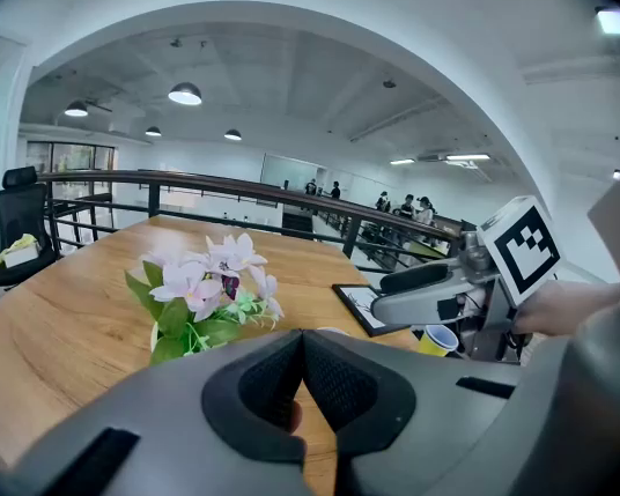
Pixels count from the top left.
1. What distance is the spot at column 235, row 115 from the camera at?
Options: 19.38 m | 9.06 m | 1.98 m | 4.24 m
4.24 m
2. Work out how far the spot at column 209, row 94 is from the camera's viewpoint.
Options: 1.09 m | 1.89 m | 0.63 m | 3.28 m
3.28 m
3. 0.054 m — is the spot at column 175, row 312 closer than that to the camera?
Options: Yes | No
No
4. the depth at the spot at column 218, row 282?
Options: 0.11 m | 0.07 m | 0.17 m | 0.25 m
0.17 m
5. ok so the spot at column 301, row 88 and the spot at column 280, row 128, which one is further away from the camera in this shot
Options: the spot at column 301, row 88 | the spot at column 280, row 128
the spot at column 280, row 128
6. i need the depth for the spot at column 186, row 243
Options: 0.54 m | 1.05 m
0.54 m
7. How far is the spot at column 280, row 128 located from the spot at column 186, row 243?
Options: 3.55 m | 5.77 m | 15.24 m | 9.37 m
5.77 m
